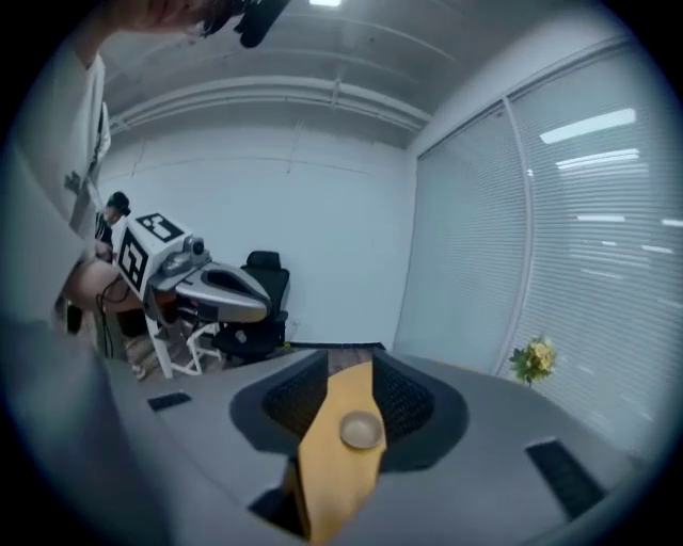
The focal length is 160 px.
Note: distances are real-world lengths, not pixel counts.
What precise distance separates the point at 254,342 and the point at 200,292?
48.04 inches

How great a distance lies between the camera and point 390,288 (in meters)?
1.767

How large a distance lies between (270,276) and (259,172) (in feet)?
3.696

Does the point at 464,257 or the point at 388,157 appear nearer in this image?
the point at 464,257

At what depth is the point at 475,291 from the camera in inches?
33.84

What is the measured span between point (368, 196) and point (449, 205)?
2.799 ft

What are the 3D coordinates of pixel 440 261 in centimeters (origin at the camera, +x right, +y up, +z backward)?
(74.7, 8.6, -119.3)

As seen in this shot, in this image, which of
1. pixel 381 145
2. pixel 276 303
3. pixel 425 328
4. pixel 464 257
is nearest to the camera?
pixel 464 257

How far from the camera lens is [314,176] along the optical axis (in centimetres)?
154.1

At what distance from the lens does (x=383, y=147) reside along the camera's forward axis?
163.4cm

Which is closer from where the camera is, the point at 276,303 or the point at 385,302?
the point at 276,303

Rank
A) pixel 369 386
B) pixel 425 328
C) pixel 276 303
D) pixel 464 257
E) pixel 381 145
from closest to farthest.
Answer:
pixel 369 386, pixel 464 257, pixel 425 328, pixel 276 303, pixel 381 145

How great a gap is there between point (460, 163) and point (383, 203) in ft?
2.868

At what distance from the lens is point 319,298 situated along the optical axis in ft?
5.556

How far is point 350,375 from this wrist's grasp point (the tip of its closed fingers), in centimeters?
58.6

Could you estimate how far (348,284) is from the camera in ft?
5.614

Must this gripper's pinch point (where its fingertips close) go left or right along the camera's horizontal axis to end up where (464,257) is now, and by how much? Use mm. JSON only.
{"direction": "right", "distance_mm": 813}

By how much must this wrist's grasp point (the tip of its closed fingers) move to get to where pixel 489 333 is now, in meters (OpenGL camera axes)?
(0.829, -0.300, -0.615)

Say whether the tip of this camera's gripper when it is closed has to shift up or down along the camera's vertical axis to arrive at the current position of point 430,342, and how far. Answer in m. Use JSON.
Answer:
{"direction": "down", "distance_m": 0.530}

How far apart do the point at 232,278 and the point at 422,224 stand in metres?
1.600

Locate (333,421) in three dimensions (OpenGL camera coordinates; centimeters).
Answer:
(-4.0, -42.6, -36.1)

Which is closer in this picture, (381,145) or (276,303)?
(276,303)

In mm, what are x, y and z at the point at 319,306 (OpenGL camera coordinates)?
(-301, -370, -1707)

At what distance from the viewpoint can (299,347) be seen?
1.758 metres

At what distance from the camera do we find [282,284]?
1.494m

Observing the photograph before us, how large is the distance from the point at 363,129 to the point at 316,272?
1.811 m

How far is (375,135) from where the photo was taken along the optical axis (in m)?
1.603
